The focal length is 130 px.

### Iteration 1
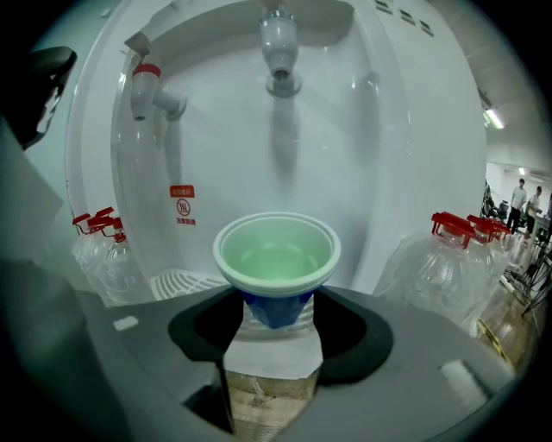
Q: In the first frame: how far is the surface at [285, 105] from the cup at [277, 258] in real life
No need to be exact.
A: Just about 0.13 m.

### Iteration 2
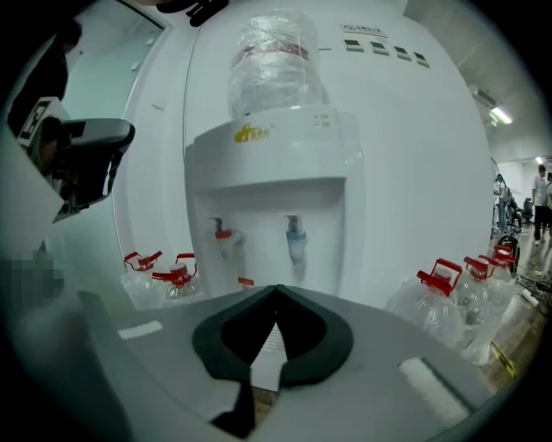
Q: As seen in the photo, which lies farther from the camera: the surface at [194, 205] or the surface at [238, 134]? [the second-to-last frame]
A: It would be the surface at [194, 205].
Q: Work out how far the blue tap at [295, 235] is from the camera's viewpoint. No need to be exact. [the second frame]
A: I'd estimate 0.16 m.
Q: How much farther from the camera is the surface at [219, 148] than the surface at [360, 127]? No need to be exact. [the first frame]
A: 0.02 m behind.
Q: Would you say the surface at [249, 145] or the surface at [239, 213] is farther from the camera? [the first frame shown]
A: The surface at [239, 213] is further.
